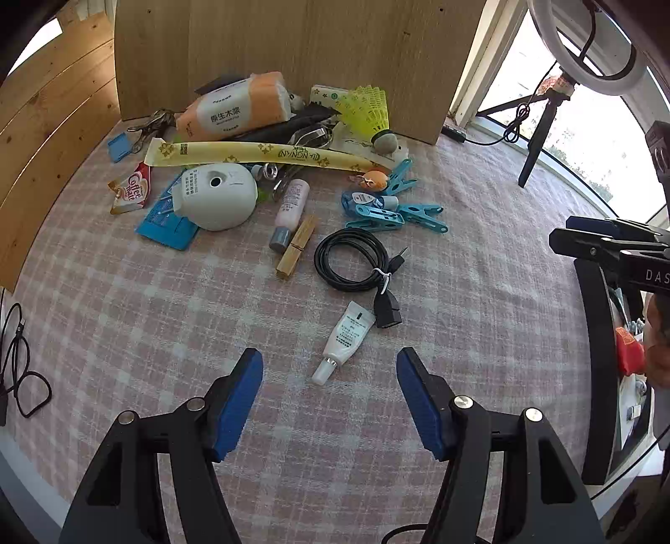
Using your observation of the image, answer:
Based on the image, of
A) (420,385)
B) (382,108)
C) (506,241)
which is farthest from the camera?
(506,241)

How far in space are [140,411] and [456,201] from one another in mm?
375

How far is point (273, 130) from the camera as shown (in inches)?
8.15

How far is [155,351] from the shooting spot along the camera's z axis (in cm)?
16.1

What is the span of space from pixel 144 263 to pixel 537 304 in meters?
0.410

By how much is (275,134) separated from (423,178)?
174 mm

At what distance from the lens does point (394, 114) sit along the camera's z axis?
0.282 m

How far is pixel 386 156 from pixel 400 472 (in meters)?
0.294

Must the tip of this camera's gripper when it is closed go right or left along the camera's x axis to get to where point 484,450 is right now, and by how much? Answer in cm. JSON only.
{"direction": "right", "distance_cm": 4.2}

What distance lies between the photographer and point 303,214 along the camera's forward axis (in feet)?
0.746

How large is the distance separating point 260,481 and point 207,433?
0.392 ft

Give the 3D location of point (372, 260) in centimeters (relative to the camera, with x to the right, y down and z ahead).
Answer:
(3.4, -1.9, 20.6)

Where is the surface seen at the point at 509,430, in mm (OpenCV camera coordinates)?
(58, 48, 58)

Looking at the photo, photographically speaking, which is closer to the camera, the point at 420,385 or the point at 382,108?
the point at 420,385

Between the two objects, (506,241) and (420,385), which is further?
(506,241)

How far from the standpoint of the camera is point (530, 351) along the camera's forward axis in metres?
0.201

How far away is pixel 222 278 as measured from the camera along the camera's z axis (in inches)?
7.61

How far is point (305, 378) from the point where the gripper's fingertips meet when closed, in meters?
0.055

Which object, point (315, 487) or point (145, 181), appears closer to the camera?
point (315, 487)

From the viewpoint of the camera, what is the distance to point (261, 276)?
0.198 meters

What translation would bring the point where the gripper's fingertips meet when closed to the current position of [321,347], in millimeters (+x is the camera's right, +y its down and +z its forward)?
(-7, 11, 52)

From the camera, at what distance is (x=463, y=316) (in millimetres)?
206

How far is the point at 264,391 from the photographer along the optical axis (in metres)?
0.164

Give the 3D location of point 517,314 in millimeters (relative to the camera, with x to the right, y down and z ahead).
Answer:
(194, 32, 215)

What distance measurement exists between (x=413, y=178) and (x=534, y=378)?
10.20 inches

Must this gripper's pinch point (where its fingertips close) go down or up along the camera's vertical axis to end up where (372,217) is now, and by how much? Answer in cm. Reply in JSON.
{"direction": "up", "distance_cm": 8.9}

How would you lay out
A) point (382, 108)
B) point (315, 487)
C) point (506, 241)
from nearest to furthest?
point (315, 487) → point (382, 108) → point (506, 241)
